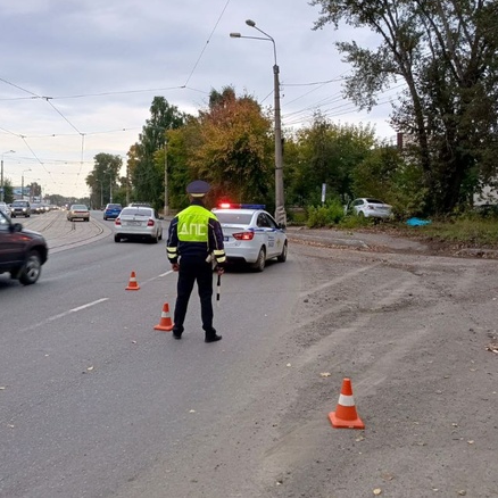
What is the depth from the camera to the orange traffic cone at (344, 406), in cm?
465.2
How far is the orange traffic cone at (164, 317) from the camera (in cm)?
799.2
